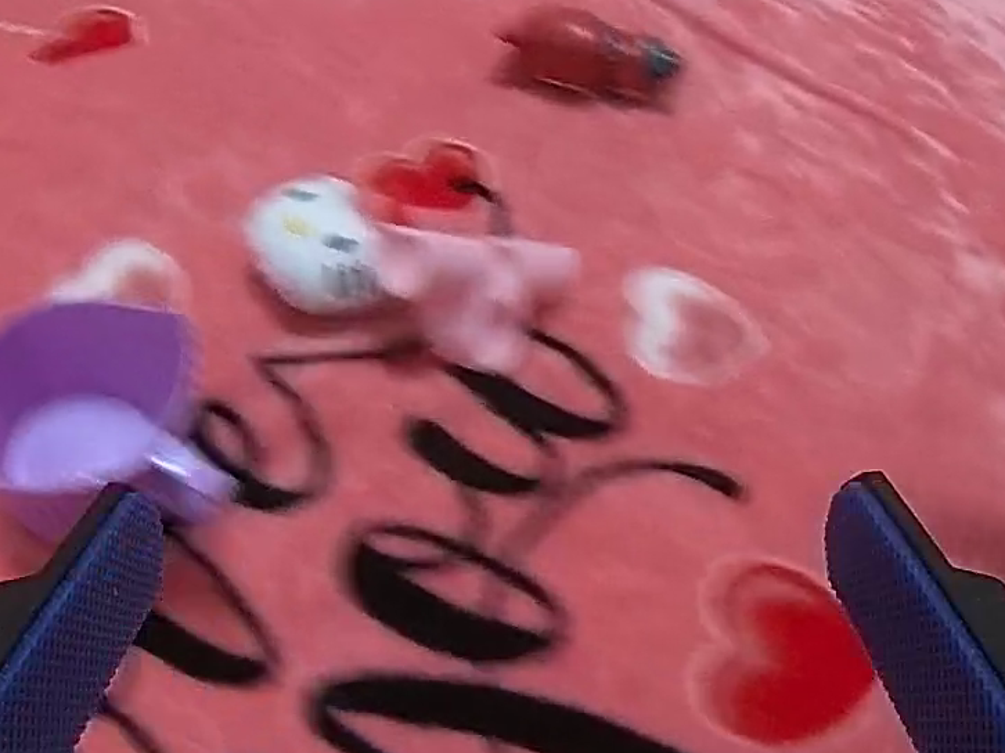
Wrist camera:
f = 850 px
1. How long is it, the small red toy? Give it in m.
0.084
2. Can you tell me which is farther away, the pink bed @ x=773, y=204 or the purple cup?
pink bed
3. Measure the width of the small red toy from the image. Give it in m.
0.039
